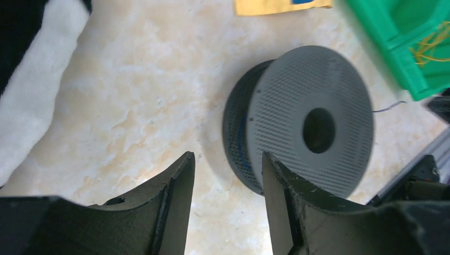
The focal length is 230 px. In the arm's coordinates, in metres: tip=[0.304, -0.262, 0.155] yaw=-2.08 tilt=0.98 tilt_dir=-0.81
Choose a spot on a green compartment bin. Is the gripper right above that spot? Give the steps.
Green compartment bin: at (399, 21)
Where the gripper would land: (182, 148)
Error right in the picture ≈ 0.365 m
Error up in the picture ≈ 0.218 m
Picture right, in the arm's axes = (cos(yaw), sin(yaw)) = (cos(-2.08), sin(-2.08)) = (-0.487, -0.873)
Picture up, in the arm's axes = (-sin(yaw), cos(yaw)) = (0.873, -0.487)
Move = error right × picture right + error up × picture up = 0.365 × (-0.487, -0.873) + 0.218 × (0.873, -0.487) = (0.013, -0.425) m
New position = tip + move = (0.304, -0.262) + (0.013, -0.425) = (0.317, -0.687) m
Distance to move = √(0.013² + (-0.425)²) = 0.425 m
Lined up (within 0.02 m)? 0.425 ≥ 0.02, so no
